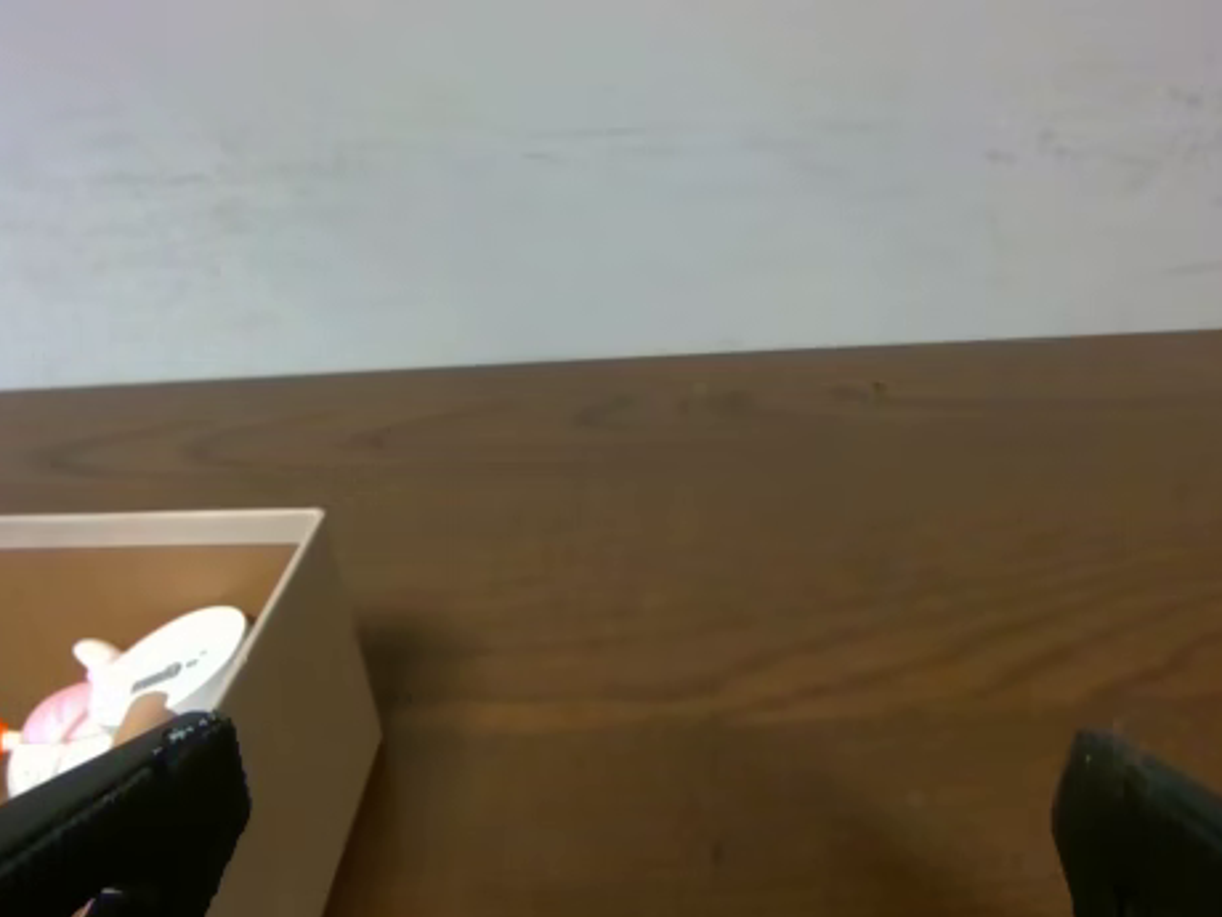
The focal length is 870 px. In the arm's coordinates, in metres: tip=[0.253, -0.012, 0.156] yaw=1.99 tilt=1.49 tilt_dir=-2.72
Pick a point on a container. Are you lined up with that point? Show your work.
Container: pixel (314, 697)
Where the gripper would land if it went straight down: below the image
Error right in the image ≈ -0.107 m
Error up in the image ≈ 0.126 m
Image right, in the arm's axes = (cos(yaw), sin(yaw)) = (cos(1.99), sin(1.99)) = (-0.407, 0.913)
Image up, in the arm's axes = (-sin(yaw), cos(yaw)) = (-0.913, -0.407)
Move = error right × image right + error up × image up = -0.107 × (-0.407, 0.913) + 0.126 × (-0.913, -0.407) = (-0.071, -0.149) m
Target = tip + move = (0.253, -0.012) + (-0.071, -0.149) = (0.182, -0.161) m
Length of the move = √((-0.071)² + (-0.149)²) = 0.165 m
Lined up (within 0.02 m)? 0.165 ≥ 0.02, so no
